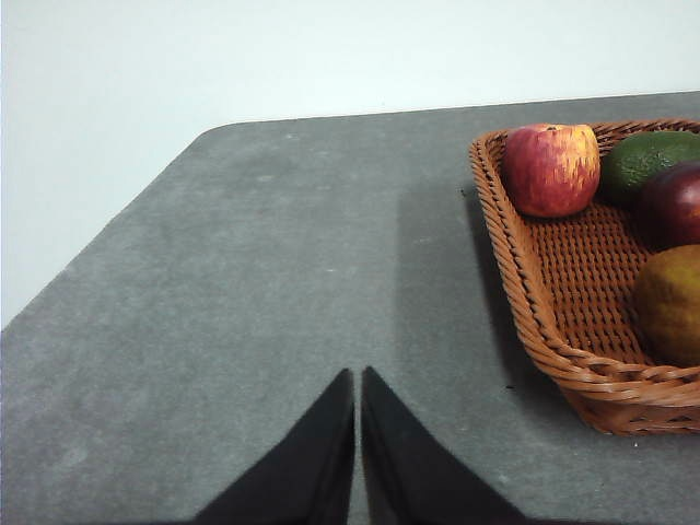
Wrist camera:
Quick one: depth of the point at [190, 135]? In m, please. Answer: approx. 0.736 m
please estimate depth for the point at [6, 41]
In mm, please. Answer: approx. 680 mm
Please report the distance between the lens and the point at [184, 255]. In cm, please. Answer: approx. 42.0 cm
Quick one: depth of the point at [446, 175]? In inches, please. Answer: approx. 20.2 in
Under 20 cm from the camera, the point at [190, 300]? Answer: nope
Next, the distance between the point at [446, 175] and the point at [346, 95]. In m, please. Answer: approx. 0.255 m
